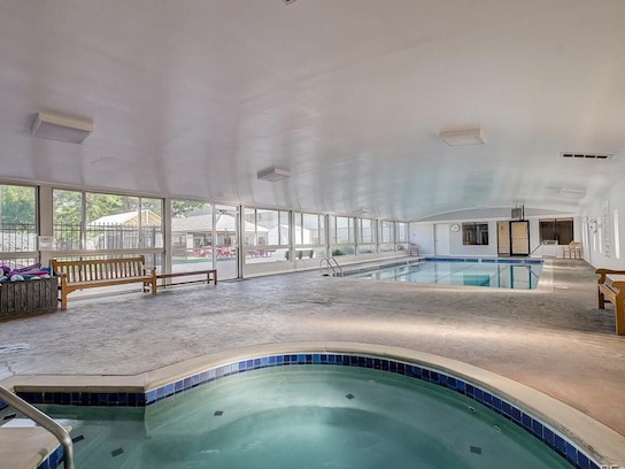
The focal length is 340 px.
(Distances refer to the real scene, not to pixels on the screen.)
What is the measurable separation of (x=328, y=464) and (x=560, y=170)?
22.9 ft

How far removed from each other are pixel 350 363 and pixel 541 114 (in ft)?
10.7

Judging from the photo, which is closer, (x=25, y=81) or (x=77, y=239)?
(x=25, y=81)

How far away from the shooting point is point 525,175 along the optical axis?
754cm

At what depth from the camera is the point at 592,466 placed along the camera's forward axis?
1687mm

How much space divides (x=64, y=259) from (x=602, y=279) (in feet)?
29.5

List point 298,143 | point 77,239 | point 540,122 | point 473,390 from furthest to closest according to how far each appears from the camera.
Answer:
point 77,239, point 298,143, point 540,122, point 473,390

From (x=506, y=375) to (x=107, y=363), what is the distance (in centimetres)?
328

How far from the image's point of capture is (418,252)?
2039 centimetres

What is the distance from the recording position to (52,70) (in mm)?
2574

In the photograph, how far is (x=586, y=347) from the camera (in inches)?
126

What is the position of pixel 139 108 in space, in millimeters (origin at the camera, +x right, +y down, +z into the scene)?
(-1690, -1229, 3355)

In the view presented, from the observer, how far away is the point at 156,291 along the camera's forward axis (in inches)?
280

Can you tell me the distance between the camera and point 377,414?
2.64 metres

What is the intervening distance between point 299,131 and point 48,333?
12.6 feet

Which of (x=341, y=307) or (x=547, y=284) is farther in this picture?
(x=547, y=284)

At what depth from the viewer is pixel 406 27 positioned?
7.41ft

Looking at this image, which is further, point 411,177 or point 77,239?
point 411,177

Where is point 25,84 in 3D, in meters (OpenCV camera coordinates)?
(-2.31, -1.21, 2.76)

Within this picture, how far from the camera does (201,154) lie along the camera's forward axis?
5094 millimetres

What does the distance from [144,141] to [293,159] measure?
222cm

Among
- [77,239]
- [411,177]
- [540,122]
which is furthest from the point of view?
[411,177]

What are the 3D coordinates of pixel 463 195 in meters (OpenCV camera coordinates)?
(5.29, -1.35, 12.16)
